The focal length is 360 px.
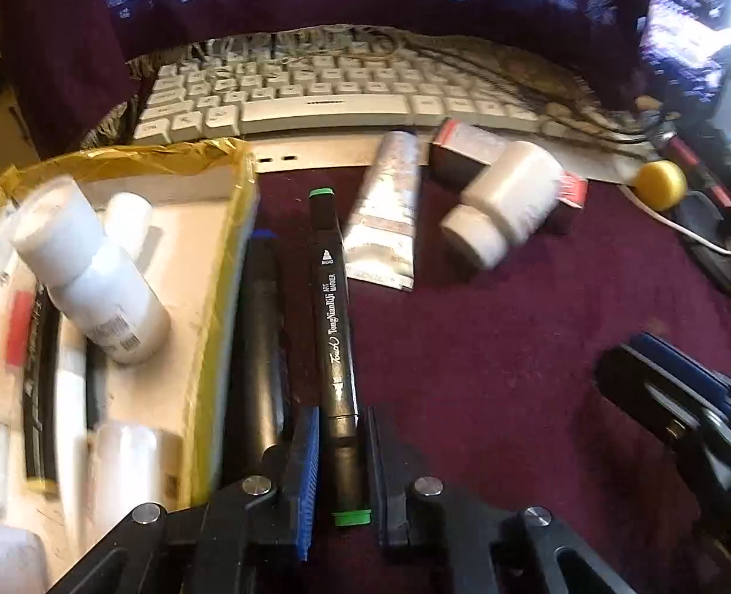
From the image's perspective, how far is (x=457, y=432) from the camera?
128mm

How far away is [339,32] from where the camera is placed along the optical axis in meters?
0.229

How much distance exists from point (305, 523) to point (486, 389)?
0.095 meters

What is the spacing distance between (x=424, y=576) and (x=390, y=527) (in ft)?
0.193

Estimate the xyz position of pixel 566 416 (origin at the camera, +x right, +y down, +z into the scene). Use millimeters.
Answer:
(88, 49, 133)

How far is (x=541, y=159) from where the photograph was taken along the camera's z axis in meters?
0.145

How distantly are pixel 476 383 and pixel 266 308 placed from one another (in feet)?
0.292

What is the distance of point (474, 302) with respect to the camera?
161 millimetres

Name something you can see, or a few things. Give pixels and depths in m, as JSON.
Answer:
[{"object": "hand cream tube", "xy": [388, 215], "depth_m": 0.173}, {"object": "blue cap", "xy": [258, 350], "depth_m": 0.127}, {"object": "white keyboard", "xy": [314, 97], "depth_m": 0.207}, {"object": "white pill bottle", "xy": [506, 203], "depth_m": 0.147}, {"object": "yellow-taped box", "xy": [226, 256], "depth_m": 0.121}]

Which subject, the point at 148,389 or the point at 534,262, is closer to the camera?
the point at 148,389

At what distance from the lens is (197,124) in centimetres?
19.2

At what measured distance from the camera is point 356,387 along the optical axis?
124mm

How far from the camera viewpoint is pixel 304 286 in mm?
159

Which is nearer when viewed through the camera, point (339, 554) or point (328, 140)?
point (339, 554)

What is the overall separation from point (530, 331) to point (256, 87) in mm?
227

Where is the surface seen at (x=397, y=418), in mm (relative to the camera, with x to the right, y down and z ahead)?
(12, 45, 130)

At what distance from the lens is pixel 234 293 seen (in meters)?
0.131
